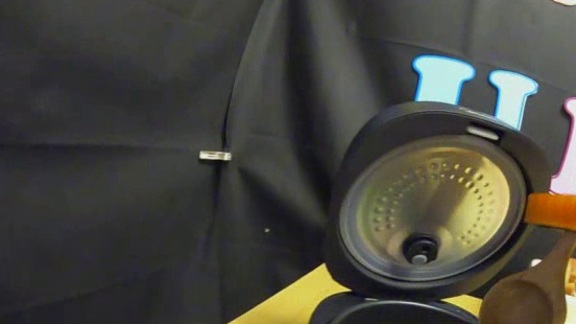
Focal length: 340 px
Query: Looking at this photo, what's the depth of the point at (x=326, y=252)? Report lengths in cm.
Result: 33.8
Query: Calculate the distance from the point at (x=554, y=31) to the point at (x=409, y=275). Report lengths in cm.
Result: 85.0
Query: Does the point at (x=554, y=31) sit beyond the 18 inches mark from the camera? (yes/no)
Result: yes
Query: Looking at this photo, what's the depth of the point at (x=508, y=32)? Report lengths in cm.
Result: 68.6
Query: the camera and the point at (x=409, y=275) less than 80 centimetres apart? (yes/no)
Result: yes
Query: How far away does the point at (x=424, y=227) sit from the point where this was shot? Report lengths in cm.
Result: 32.7
